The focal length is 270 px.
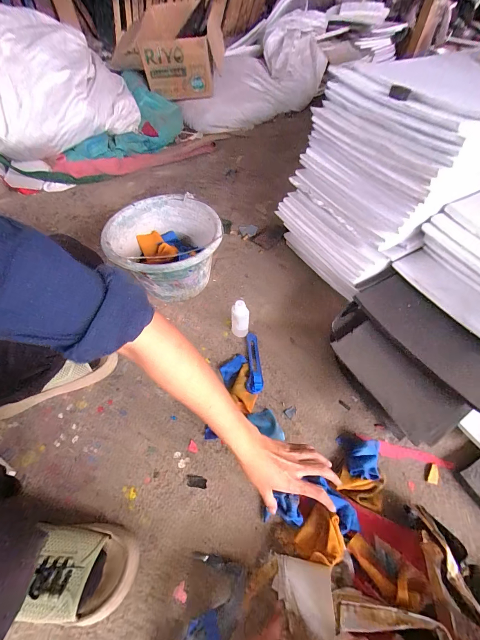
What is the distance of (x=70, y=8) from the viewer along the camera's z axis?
1.64 meters

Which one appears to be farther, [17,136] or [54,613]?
[17,136]

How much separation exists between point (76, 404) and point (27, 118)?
36.69 inches

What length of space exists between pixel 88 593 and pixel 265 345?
46.3 centimetres

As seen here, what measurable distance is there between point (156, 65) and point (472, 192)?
3.675 ft

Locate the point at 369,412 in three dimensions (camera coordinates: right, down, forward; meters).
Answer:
(0.244, 0.173, 0.515)

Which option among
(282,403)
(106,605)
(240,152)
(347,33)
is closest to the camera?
(106,605)

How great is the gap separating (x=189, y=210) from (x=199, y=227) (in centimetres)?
4.4

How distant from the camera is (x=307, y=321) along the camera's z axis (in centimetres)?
62.9

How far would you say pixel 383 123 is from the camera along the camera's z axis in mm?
458

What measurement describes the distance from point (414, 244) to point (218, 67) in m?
1.19

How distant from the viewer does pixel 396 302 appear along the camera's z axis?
52.3 cm

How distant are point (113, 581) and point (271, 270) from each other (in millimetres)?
645

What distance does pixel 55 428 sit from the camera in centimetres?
51.2

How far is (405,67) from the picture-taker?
2.117ft

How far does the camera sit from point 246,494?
445mm

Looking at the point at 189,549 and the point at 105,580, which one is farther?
the point at 189,549

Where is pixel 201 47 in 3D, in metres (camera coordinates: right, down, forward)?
(-0.149, -1.043, 1.046)

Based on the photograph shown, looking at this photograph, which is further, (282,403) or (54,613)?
(282,403)

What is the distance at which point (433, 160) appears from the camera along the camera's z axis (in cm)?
40.6

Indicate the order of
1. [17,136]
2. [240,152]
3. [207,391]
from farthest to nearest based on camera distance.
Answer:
[240,152] → [17,136] → [207,391]

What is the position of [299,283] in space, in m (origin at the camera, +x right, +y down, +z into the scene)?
(0.149, -0.093, 0.685)

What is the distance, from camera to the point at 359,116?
0.49 meters
